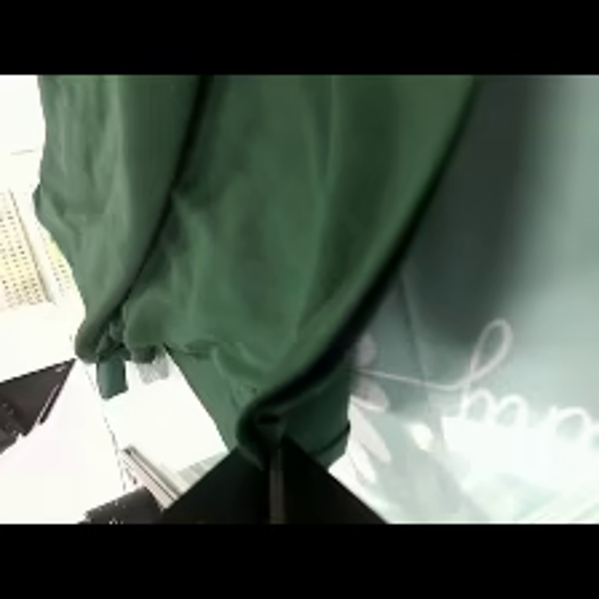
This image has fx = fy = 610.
For this image, is the surface at (314,504) less than 0.08 metres away from the camera?

no

For this image, is the camera closer to the surface at (498,493) or not, when compared with the surface at (517,204)?

no

Is the surface at (431,303) further away from the camera than the surface at (589,463)?

yes

Can you tell how far the surface at (514,282) is from the camera? (Unit: metres)

0.150

The surface at (431,303) to the surface at (498,493), how far? (Unit: metres)

0.060

